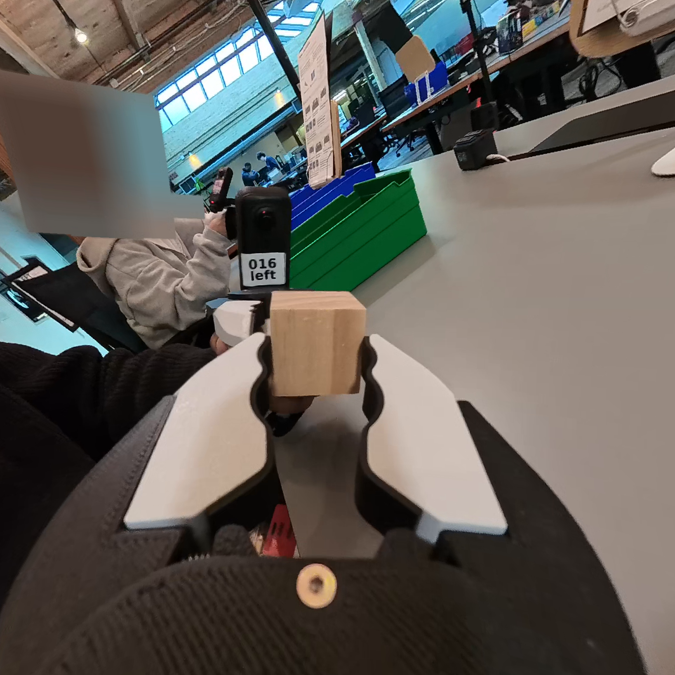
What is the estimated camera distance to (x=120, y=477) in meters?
0.066

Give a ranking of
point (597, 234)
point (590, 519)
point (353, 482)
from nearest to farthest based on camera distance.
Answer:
point (590, 519) < point (353, 482) < point (597, 234)

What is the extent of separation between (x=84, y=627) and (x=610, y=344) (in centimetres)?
29.3

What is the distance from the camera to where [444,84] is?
2588mm

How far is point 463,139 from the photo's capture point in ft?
2.294

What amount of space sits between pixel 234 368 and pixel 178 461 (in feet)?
0.122

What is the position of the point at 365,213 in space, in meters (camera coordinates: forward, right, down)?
(0.504, 0.037, -0.181)

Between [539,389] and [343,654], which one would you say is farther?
[539,389]

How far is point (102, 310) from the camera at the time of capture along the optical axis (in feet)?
3.744

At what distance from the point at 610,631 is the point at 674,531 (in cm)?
14.7

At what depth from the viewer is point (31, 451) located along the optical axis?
261 millimetres

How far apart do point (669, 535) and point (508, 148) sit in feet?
2.389

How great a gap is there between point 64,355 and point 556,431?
0.463m

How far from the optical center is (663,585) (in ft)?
0.445

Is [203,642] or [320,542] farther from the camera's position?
[320,542]

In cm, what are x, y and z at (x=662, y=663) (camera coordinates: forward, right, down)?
(12.0, 11.6, 11.8)

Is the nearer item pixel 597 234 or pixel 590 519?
pixel 590 519

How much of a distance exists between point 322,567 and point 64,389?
1.345 feet

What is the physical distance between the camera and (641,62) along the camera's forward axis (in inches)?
62.93

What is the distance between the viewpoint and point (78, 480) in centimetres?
27.4

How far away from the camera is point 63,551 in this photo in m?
0.053

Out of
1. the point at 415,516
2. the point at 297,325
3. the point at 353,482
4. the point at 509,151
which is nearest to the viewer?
the point at 415,516

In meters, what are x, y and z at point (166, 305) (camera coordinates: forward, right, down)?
(0.885, -0.471, -0.085)
